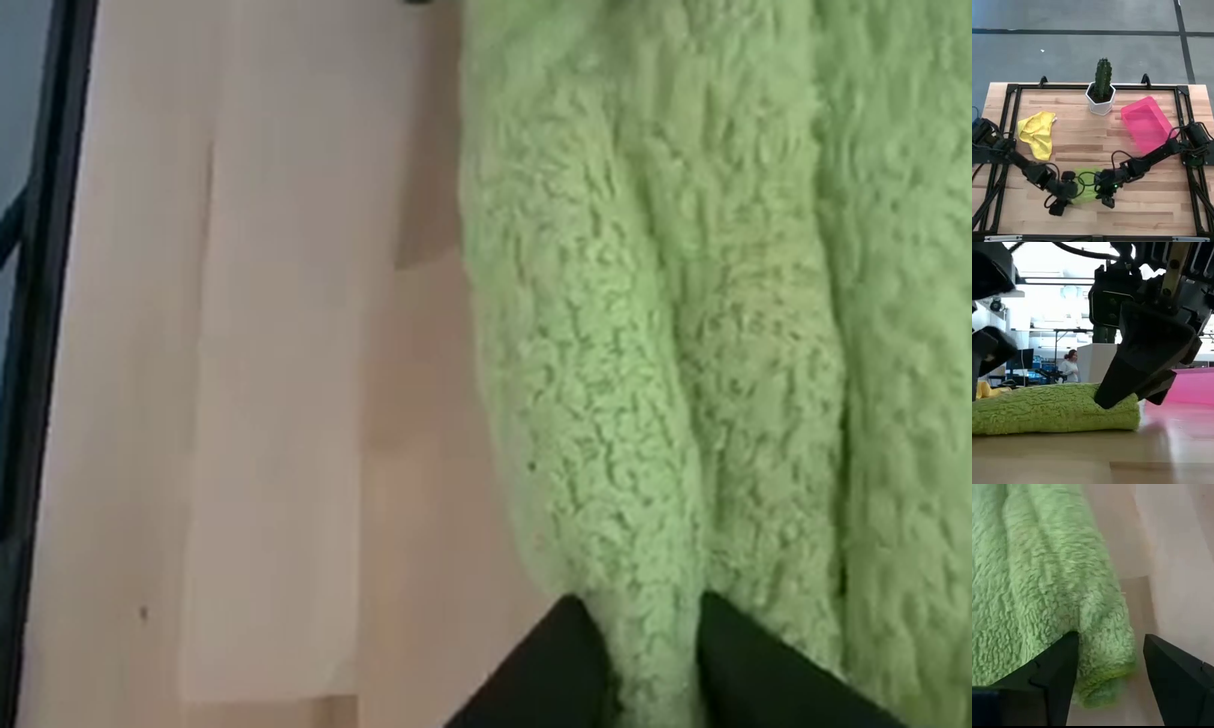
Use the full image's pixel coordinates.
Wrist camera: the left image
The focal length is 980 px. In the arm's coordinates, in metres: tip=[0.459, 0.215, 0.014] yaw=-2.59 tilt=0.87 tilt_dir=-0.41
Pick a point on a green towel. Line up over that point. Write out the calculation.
Green towel: pixel (654, 576)
Spot straight below the gripper: (696, 649)
Gap right in the picture ≈ 0.008 m, after correcting for the viewing angle (in raw pixels, the point is left of the landing spot)
Gap up in the picture ≈ 0.005 m
Picture right, in the arm's axes = (cos(yaw), sin(yaw)) = (cos(-2.59), sin(-2.59)) = (-0.852, -0.524)
Picture up, in the arm's axes = (-sin(yaw), cos(yaw)) = (0.524, -0.852)
Move = gap right × picture right + gap up × picture up = 0.008 × (-0.852, -0.524) + 0.005 × (0.524, -0.852) = (-0.004, -0.008) m
Goal = tip + move = (0.459, 0.215) + (-0.004, -0.008) = (0.455, 0.207) m
Length of the move = √((-0.004)² + (-0.008)²) = 0.009 m
Lined up already (within 0.02 m)? 0.009 < 0.02, so yes
